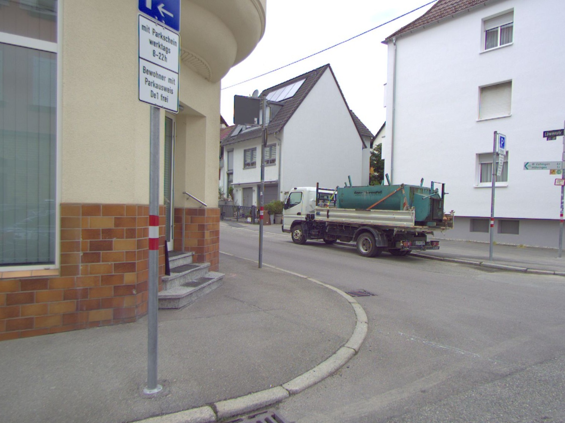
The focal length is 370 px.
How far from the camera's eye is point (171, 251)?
5.91 m

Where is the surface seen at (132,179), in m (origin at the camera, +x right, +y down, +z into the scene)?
(-1.72, -0.35, 4.21)

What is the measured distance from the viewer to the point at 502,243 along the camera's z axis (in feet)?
49.3

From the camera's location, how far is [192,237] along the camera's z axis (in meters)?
6.12

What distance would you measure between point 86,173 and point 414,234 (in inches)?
384

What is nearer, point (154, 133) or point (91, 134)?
point (91, 134)

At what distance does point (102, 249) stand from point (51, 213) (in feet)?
2.01

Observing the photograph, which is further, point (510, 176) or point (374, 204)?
point (510, 176)

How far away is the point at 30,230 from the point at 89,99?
4.93 feet

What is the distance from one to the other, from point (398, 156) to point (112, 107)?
17107mm

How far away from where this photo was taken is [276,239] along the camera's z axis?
1449 cm

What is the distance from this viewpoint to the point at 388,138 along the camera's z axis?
772 inches

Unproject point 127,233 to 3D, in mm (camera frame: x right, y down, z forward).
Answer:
(-1737, 236, 4124)

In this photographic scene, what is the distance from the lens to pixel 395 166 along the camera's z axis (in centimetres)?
1934

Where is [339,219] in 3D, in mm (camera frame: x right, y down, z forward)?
(1959, 275, 13099)

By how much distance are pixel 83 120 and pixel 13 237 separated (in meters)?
1.43

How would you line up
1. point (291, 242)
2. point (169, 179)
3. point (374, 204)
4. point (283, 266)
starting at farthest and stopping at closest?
point (291, 242)
point (374, 204)
point (283, 266)
point (169, 179)

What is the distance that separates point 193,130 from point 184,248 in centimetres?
187

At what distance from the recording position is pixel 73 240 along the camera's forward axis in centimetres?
384

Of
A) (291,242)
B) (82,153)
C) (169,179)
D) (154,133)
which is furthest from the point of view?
(291,242)

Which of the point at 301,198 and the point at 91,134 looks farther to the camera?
the point at 301,198

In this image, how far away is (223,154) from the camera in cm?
3158

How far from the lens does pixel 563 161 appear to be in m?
14.3
